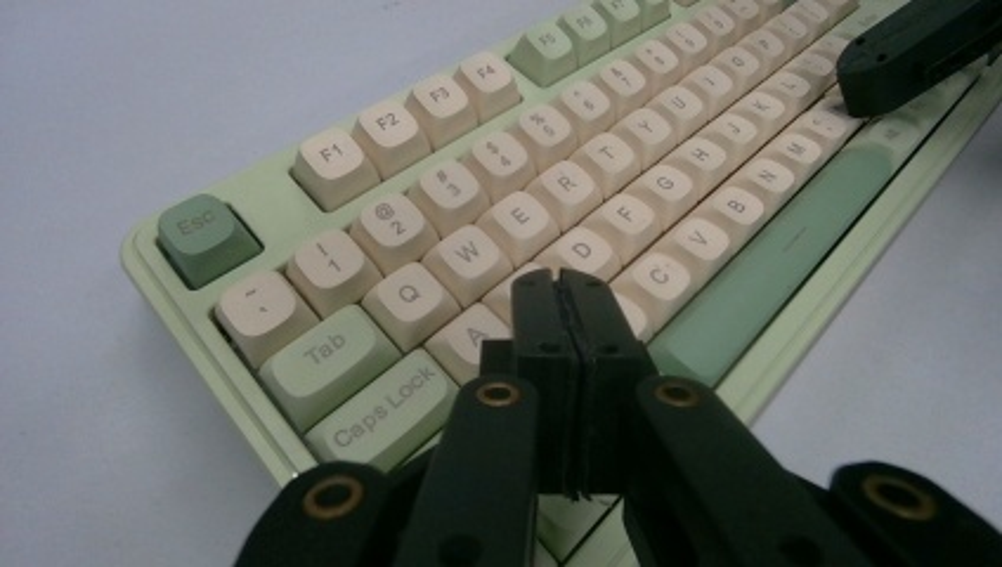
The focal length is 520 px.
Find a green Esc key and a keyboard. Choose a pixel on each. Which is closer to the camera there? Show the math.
Green Esc key: at (206, 242), depth: about 12.0 cm
Keyboard: at (634, 147), depth: about 16.1 cm
Compare the depths: 12.0 < 16.1
Closer to the camera: green Esc key
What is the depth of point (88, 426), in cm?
13.1
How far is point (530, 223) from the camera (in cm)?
13.8
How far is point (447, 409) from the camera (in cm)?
11.2
